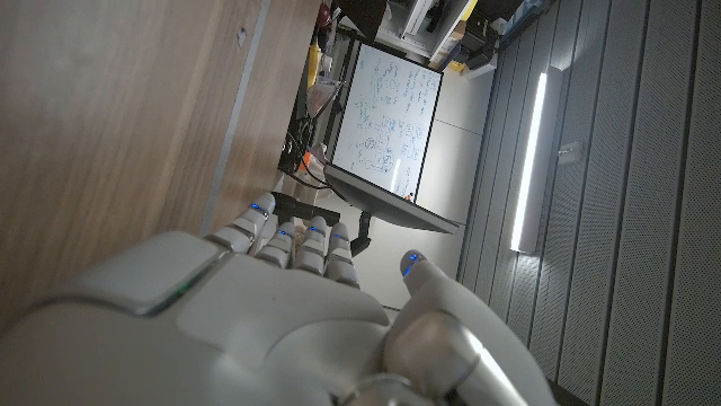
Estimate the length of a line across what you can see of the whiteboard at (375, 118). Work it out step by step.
Physical size ≈ 76.3 cm
Opposite edges: (344, 111), (429, 132)
Size in the image = sqrt((429 - 344)^2 + (132 - 111)^2) = 88 px
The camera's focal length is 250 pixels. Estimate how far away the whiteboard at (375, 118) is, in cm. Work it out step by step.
Depth = focal length * physical size / size in the image = 250 * 76.3 / 88 = 216.8 cm
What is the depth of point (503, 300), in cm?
183.6
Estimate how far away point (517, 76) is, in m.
2.252
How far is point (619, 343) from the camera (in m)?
1.144
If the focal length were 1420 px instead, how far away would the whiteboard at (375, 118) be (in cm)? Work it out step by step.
Depth = focal length * physical size / size in the image = 1420 * 76.3 / 88 = 1231.2 cm
